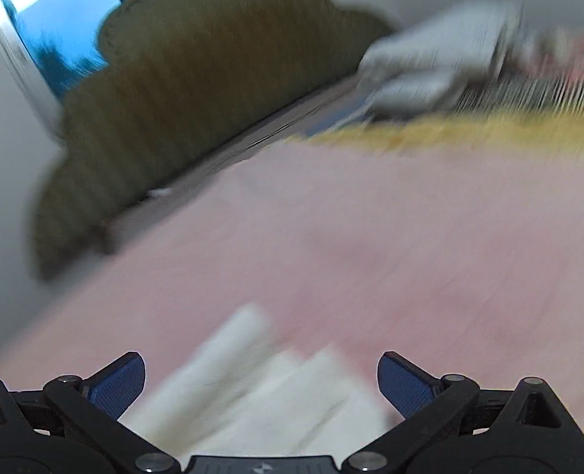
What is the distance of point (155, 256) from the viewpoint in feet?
1.789

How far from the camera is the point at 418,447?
59 mm

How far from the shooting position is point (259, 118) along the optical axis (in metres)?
1.444

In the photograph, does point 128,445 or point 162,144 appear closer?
point 128,445

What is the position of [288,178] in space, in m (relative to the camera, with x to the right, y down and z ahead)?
(-0.005, -0.089, 0.545)

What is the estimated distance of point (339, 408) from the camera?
185 millimetres

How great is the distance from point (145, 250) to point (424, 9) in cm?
174.3

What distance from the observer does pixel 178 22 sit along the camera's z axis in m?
1.209

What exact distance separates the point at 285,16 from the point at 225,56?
0.339 m

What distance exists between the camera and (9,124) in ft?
3.438

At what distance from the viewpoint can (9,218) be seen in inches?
43.67

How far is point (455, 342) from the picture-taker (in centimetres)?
18.8

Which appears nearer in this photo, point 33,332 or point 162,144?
point 33,332

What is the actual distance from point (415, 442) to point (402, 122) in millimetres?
570

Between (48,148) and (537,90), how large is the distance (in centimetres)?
149.9

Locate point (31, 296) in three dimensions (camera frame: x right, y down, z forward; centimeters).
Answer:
(-107.6, 22.4, 120.2)

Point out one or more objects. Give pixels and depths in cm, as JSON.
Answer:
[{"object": "pants", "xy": [266, 397], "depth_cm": 21.3}]

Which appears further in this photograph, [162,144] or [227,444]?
[162,144]
